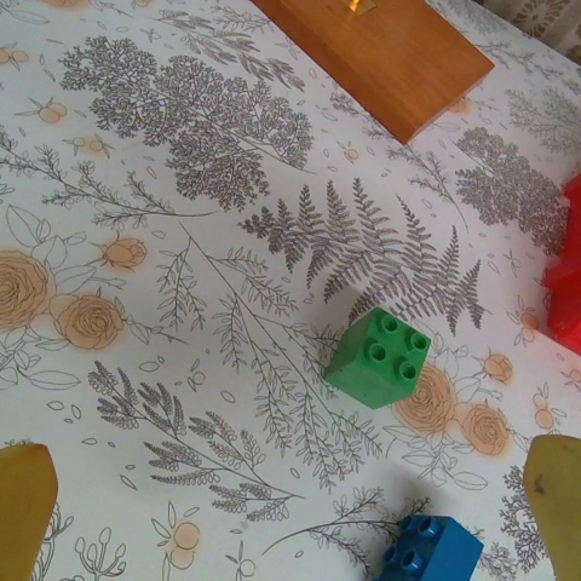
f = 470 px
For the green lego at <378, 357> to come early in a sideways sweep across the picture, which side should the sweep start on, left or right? right
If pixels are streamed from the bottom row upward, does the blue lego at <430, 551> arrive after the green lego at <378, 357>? no
